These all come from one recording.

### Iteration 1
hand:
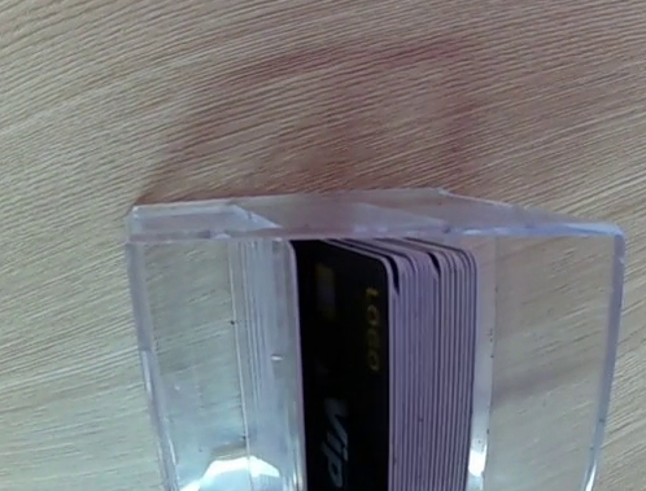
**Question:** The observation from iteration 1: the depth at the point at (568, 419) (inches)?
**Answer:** 6.5 inches from the camera.


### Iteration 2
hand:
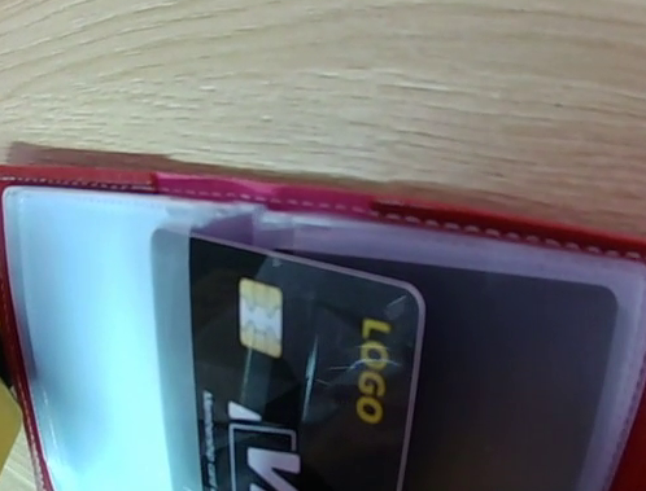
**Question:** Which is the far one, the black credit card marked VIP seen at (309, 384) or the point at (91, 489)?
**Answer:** The point at (91, 489) is further.


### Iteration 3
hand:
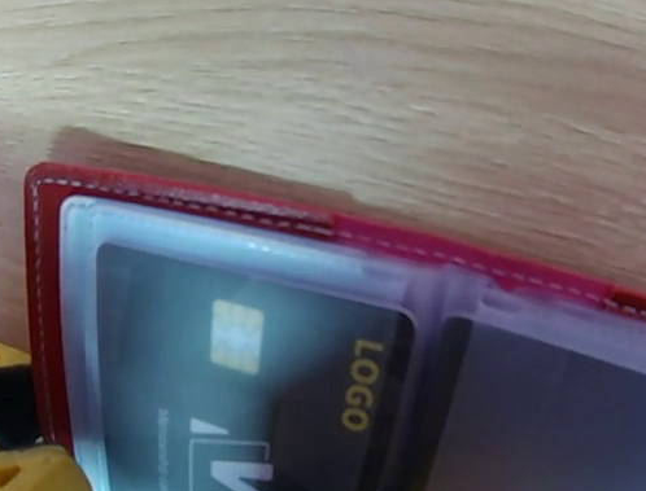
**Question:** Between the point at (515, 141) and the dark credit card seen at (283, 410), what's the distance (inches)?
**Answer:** ~2.2 inches

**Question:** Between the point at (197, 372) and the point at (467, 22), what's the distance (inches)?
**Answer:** I'd say 2.8 inches.


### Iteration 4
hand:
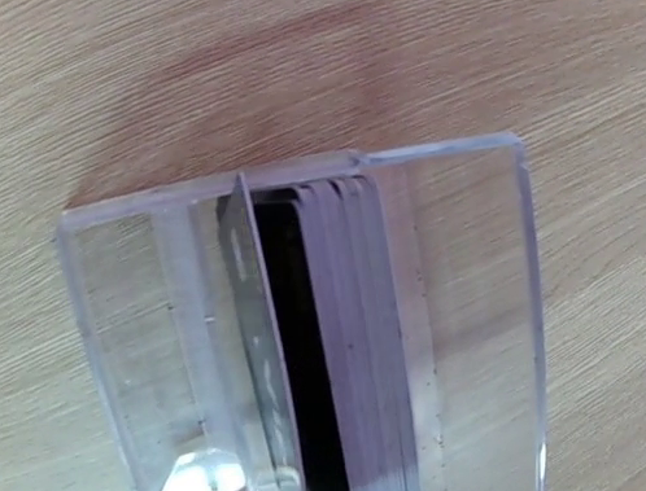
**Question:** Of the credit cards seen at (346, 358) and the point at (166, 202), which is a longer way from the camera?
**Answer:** I'd go with the point at (166, 202).

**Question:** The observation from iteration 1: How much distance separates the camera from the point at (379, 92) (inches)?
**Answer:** It's about 5.9 inches away.

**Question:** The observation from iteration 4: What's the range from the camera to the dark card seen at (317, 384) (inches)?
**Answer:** Roughly 4.2 inches from the viewpoint.

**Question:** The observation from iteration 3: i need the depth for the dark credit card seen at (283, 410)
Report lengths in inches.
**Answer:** Estimated at 3.4 inches.

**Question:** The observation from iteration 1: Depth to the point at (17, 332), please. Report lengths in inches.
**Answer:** Approximately 6.4 inches.

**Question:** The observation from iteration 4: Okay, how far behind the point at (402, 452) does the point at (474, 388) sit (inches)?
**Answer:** 2.8 inches farther.

